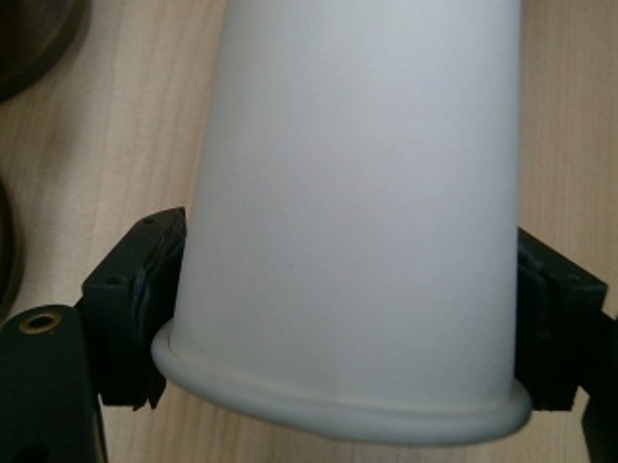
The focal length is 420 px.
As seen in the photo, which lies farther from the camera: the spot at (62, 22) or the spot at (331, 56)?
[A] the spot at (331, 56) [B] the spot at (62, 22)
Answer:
B
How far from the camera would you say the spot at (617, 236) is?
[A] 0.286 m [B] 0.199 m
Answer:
B
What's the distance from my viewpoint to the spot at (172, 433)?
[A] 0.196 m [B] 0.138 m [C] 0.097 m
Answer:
B
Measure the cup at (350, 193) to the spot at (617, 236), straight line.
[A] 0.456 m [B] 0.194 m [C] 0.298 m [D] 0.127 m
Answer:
B
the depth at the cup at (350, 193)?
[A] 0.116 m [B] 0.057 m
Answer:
B
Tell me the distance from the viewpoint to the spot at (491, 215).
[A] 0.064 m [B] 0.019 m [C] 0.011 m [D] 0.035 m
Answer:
A
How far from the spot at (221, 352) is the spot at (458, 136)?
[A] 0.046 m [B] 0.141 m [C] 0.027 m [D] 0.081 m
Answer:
A
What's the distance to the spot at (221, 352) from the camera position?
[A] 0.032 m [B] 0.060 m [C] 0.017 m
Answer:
B
